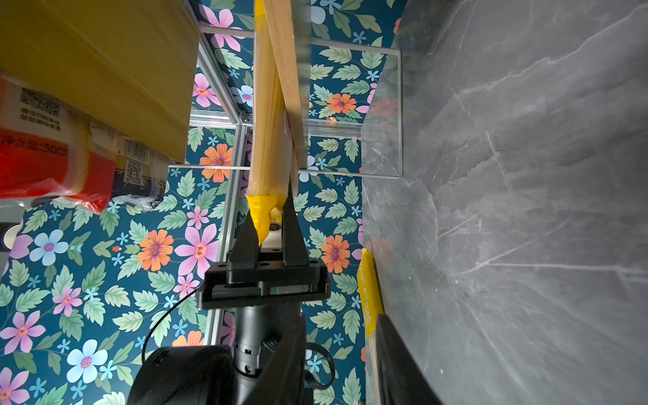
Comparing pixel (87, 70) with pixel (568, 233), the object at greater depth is pixel (87, 70).
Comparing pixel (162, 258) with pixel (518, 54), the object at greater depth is pixel (162, 258).
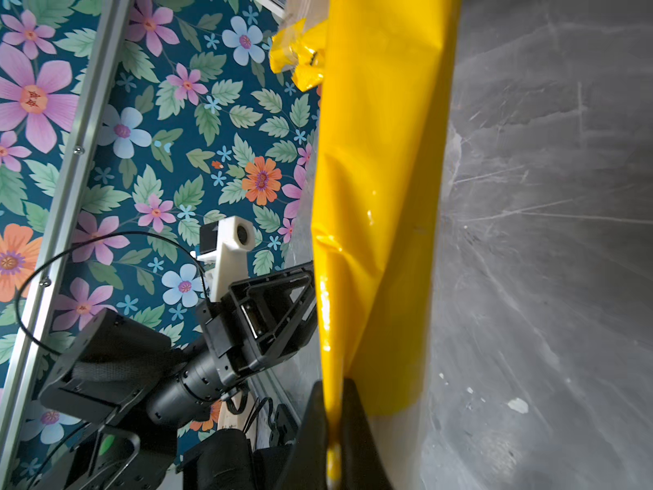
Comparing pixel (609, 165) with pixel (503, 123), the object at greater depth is pixel (503, 123).
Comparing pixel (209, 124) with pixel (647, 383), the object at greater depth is pixel (209, 124).
